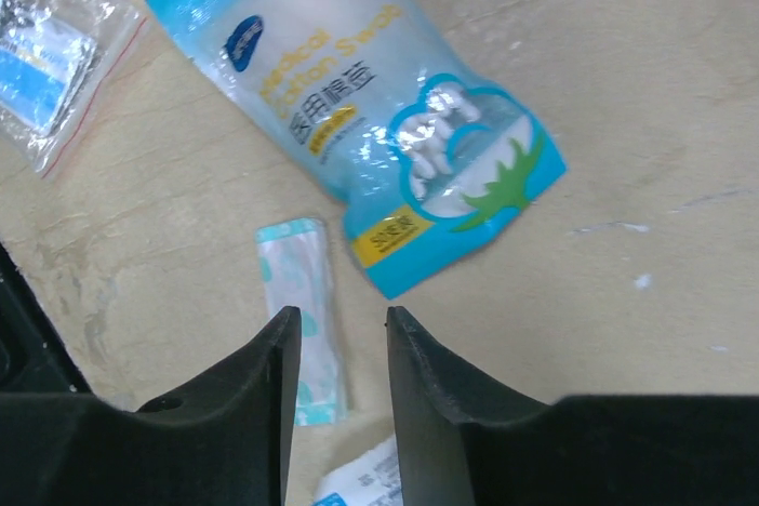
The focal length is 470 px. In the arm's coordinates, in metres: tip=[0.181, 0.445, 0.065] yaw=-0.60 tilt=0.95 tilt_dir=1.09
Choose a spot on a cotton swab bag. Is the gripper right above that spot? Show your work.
Cotton swab bag: pixel (414, 137)
Spot straight below the gripper: (365, 307)
Offset right in the picture ≈ 0.023 m
Offset up in the picture ≈ 0.066 m
Picture right, in the arm's axes = (cos(yaw), sin(yaw)) = (cos(-0.60), sin(-0.60)) = (0.825, -0.565)
Picture up, in the arm's axes = (-sin(yaw), cos(yaw)) = (0.565, 0.825)
Move = offset right · picture right + offset up · picture up = 0.023 · (0.825, -0.565) + 0.066 · (0.565, 0.825) = (0.056, 0.041) m
Goal = tip + move = (0.181, 0.445) + (0.056, 0.041) = (0.237, 0.486) m
Length of the move = √(0.056² + 0.041²) = 0.069 m
Lined up (within 0.02 m)? 0.069 ≥ 0.02, so no
